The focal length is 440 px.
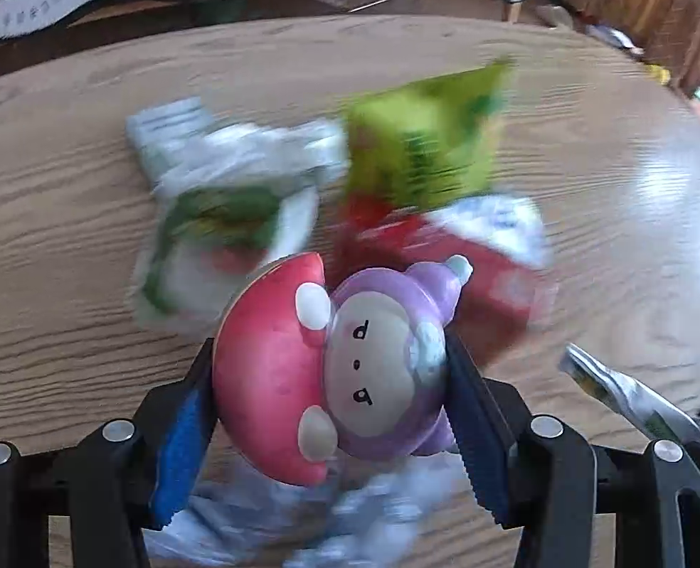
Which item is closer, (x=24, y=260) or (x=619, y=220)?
(x=24, y=260)

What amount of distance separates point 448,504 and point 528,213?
5.95 inches

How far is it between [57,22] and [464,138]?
37.27 inches

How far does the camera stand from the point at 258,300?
0.103 m

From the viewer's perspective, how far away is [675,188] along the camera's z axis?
1.022 feet

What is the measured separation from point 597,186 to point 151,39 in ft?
1.355

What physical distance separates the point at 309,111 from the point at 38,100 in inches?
9.32

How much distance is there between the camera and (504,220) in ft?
0.685

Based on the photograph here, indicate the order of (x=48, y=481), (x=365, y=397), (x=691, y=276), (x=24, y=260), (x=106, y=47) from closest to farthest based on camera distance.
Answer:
(x=48, y=481)
(x=365, y=397)
(x=24, y=260)
(x=691, y=276)
(x=106, y=47)

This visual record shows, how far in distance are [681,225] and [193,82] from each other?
0.419m

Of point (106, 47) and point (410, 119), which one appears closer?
point (410, 119)

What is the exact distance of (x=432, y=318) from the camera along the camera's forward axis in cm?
10.7

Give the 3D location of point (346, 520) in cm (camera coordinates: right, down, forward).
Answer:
(0.0, 9.9, 16.3)

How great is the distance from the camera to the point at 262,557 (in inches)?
5.94

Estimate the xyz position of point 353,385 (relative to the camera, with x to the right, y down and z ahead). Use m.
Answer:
(0.001, 0.024, 0.102)

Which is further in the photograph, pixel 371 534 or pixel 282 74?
pixel 282 74

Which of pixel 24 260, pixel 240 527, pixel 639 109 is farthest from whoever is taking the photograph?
pixel 639 109

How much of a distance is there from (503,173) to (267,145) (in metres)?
0.166

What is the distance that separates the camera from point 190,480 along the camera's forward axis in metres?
0.084

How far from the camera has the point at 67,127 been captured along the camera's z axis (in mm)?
262

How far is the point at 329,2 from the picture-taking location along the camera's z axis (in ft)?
4.320

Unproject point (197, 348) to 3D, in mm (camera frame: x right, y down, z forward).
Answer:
(-71, 31, 195)

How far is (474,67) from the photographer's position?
359 millimetres
